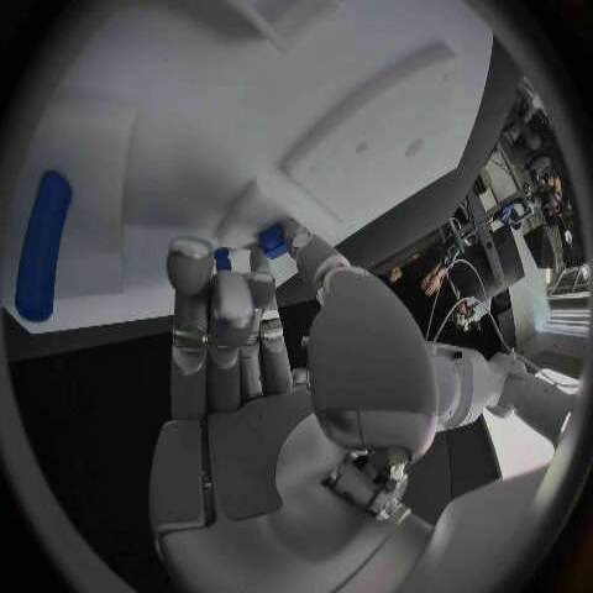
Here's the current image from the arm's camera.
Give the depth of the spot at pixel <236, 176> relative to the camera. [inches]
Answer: It's roughly 3.1 inches from the lens.
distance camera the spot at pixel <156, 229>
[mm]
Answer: The spot at pixel <156, 229> sits about 81 millimeters away.
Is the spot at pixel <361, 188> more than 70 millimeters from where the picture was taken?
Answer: yes
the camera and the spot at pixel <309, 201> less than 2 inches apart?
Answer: no
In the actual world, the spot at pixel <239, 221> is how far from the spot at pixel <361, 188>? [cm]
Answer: It's about 9.8 centimeters.
